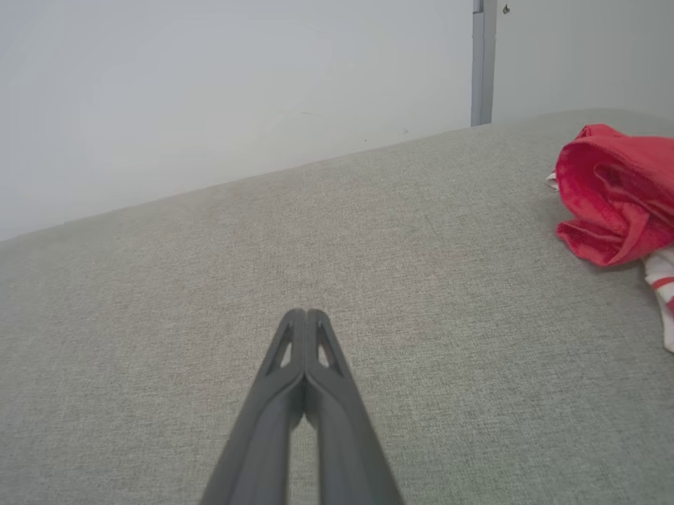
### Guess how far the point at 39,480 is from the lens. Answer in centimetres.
About 17.6 cm.

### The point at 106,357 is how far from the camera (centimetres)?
About 22.7 cm.

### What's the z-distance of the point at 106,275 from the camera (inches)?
About 12.0 in.

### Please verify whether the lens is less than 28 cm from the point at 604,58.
No.

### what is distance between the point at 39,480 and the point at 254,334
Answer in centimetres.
About 13.9 cm.

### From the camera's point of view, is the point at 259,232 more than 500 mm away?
No.

